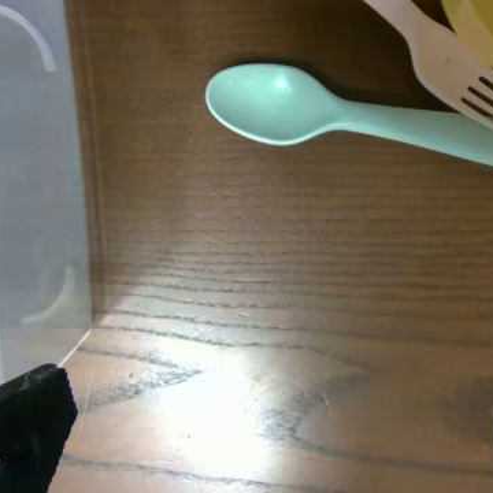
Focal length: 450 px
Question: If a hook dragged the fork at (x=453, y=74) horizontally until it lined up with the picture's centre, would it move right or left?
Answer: left

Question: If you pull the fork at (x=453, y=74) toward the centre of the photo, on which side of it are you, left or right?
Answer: left

